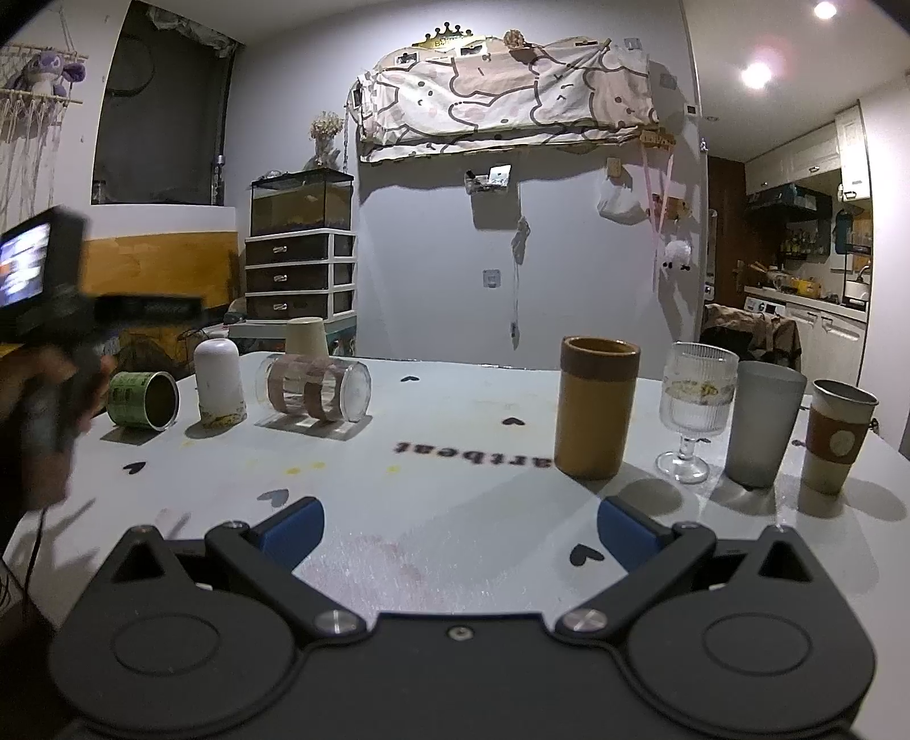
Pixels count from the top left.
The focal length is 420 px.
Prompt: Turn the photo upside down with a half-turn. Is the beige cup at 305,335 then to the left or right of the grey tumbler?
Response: Right

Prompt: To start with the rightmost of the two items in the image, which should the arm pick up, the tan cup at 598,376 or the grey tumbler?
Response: The grey tumbler

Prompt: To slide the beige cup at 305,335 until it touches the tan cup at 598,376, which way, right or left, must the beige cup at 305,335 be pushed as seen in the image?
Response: Right

